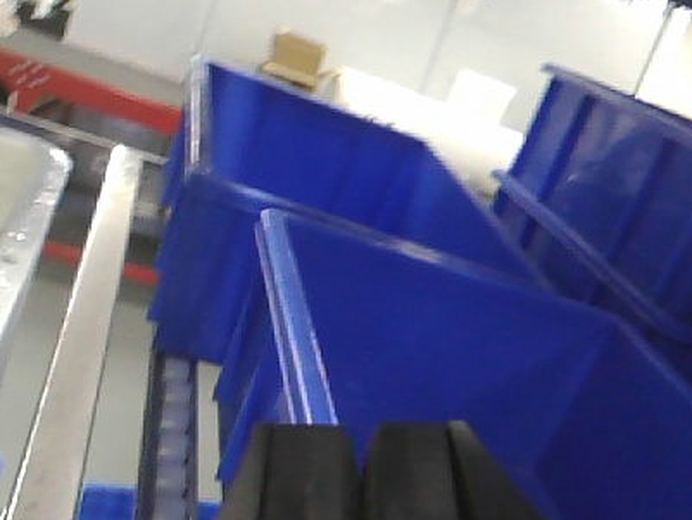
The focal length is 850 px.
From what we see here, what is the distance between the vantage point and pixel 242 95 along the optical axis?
1095 mm

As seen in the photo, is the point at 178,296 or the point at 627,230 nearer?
the point at 178,296

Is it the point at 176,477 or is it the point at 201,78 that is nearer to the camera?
the point at 176,477

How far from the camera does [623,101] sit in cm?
93.9

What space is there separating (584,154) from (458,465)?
36.13 inches

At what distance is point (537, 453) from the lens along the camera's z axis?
77.9 centimetres

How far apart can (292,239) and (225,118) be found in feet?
1.576

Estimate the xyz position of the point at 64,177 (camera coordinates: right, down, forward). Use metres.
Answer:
(-0.148, -0.044, 0.450)

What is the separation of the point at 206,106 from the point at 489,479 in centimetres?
83.9

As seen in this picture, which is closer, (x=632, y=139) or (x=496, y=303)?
(x=496, y=303)

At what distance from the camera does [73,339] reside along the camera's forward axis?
2.170 feet

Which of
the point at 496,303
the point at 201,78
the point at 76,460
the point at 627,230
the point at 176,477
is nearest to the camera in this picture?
the point at 76,460

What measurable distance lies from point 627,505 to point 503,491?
631mm

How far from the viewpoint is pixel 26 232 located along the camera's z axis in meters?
0.377

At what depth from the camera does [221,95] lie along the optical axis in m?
1.091

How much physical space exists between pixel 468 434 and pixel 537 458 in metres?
0.703

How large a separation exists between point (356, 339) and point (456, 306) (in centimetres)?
9.0

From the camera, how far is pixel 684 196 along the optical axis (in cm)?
81.1

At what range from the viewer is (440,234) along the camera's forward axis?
3.383ft

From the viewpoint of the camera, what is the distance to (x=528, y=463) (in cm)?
78.0

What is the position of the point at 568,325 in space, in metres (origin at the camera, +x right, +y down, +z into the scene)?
(0.196, 0.058, 0.746)

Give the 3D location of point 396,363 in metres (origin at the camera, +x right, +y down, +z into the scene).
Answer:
(0.043, 0.089, 0.728)

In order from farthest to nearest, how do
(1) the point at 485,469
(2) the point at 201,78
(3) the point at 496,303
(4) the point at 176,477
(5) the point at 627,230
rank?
(2) the point at 201,78, (5) the point at 627,230, (3) the point at 496,303, (4) the point at 176,477, (1) the point at 485,469
